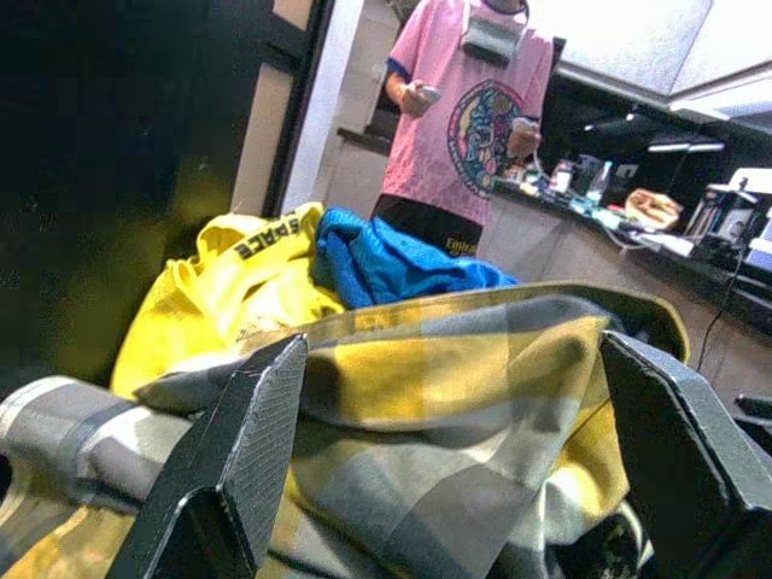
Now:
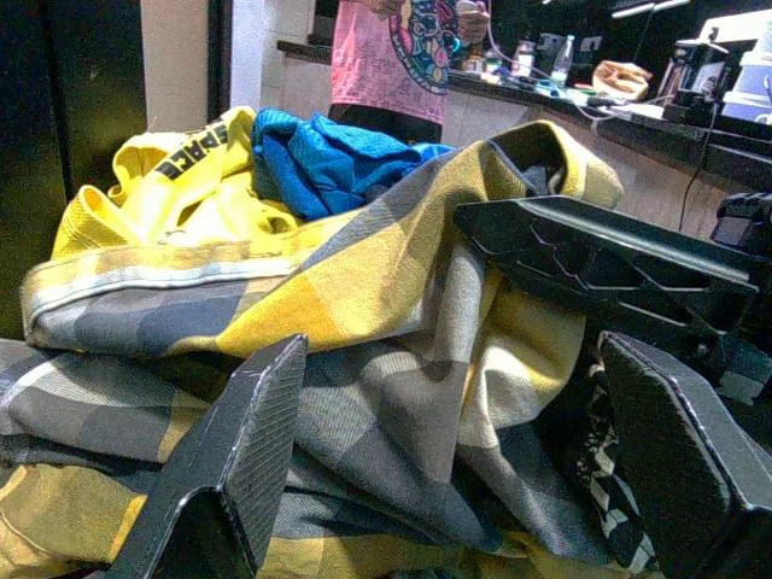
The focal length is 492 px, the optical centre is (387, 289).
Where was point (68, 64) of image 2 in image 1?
[186, 158]
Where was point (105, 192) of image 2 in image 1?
[188, 263]
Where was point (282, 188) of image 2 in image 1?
[338, 281]
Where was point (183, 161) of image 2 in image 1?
[257, 244]
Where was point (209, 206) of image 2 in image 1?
[271, 287]
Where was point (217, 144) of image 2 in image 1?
[288, 233]
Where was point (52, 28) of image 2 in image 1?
[184, 131]
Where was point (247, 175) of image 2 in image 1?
[305, 261]
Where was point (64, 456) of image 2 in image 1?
[127, 506]
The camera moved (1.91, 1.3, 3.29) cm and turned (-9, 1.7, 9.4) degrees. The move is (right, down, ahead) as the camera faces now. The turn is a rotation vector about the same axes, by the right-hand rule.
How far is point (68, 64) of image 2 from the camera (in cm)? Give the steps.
Same point in image 1: (186, 158)
Lens distortion: small
Corrected for the turn = (186, 158) rotated by (9, -1.7, -9.4) degrees = (131, 108)
Shift in x = 131 - 68 = 63 px
Pixels from centre = 131 - 387 = -256 px
Depth = (focal length * move right - pixels from centre * move ahead) / shift = (492 * 1.91 - (-256) * 3.29) / 63 = (939.72 - (-842.24)) / 63 = 1781.96 / 63 = 28.3 cm
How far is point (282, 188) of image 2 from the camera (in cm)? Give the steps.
Same point in image 1: (338, 281)
Lens distortion: small
Corrected for the turn = (338, 281) rotated by (9, -1.7, -9.4) degrees = (315, 213)
Shift in x = 315 - 282 = 33 px
Pixels from centre = 315 - 387 = -72 px
Depth = (focal length * move right - pixels from centre * move ahead) / shift = (492 * 1.91 - (-72) * 3.29) / 33 = (939.72 - (-236.88)) / 33 = 1176.6 / 33 = 35.7 cm
